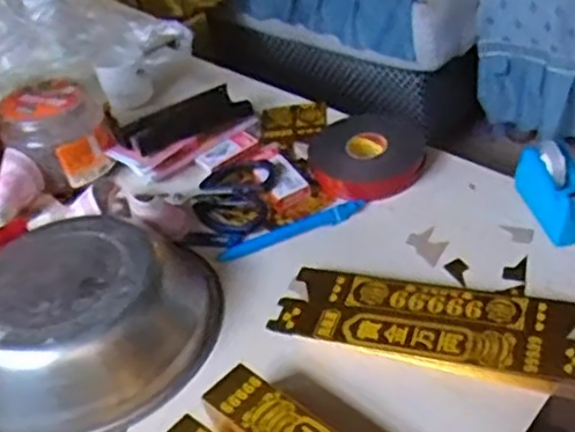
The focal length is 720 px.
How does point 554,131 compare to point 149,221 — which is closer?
point 149,221

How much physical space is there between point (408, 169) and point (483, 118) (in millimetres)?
859

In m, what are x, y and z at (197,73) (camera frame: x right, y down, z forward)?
(-0.122, -0.199, 1.048)

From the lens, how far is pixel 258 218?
80.1 cm

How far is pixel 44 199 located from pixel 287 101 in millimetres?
325

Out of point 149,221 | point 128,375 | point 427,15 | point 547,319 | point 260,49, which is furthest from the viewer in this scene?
point 260,49

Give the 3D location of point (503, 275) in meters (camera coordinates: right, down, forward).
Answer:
(0.209, 0.057, 0.671)

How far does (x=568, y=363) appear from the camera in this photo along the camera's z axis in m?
0.563

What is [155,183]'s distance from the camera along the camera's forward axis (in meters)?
0.875

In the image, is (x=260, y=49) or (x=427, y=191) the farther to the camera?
(x=260, y=49)

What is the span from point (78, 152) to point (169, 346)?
28.8cm

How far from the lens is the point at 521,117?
145.6 centimetres

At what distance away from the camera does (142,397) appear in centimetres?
66.4

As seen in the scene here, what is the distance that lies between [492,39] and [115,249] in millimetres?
980

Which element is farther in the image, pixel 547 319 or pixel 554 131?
pixel 554 131

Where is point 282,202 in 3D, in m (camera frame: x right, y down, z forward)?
(-0.003, -0.015, 0.807)

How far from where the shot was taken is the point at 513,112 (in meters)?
1.460

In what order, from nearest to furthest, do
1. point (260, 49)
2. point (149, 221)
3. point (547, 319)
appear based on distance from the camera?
point (547, 319), point (149, 221), point (260, 49)

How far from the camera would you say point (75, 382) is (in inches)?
24.81

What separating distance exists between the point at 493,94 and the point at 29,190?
95.8 cm

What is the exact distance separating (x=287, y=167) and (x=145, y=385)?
288 mm

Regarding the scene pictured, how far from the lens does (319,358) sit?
626 mm

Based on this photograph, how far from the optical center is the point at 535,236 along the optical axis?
2.304ft
